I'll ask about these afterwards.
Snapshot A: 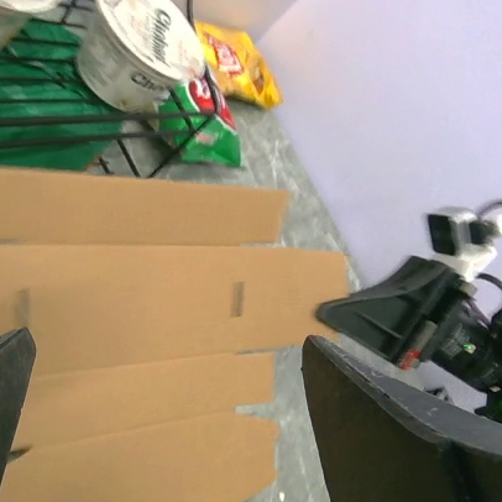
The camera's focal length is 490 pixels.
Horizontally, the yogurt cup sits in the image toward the left.
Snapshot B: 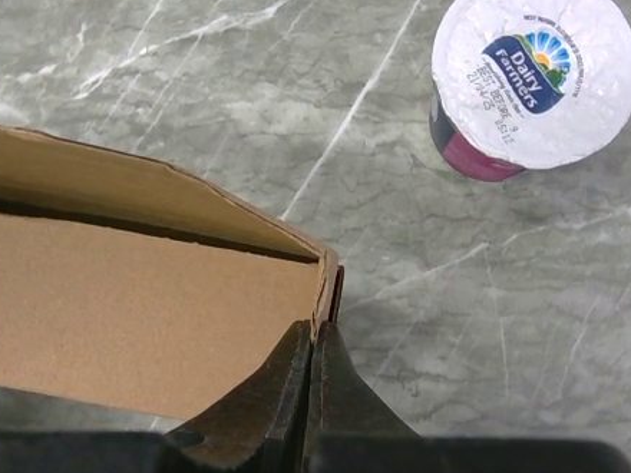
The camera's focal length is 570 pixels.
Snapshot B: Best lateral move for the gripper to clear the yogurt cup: left.
